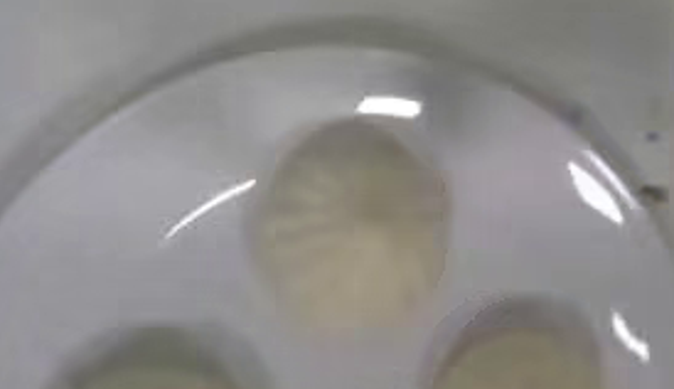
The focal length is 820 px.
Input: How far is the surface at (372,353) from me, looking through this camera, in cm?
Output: Approx. 35.0cm
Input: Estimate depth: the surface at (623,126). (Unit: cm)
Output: Approx. 39.0cm
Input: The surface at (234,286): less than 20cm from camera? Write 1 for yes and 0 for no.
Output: 0
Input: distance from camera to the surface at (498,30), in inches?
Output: Approx. 15.3in
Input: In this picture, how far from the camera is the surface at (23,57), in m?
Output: Approx. 0.356m
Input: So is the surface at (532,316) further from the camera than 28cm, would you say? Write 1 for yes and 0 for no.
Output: 1
